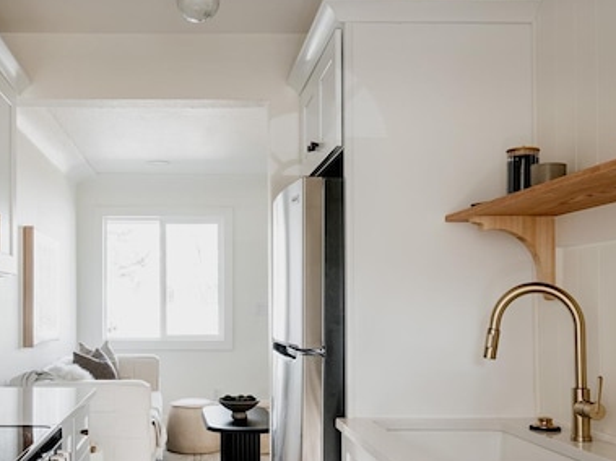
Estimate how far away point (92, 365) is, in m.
4.766
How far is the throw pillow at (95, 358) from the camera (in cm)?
536.3
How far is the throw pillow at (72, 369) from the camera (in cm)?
423.8
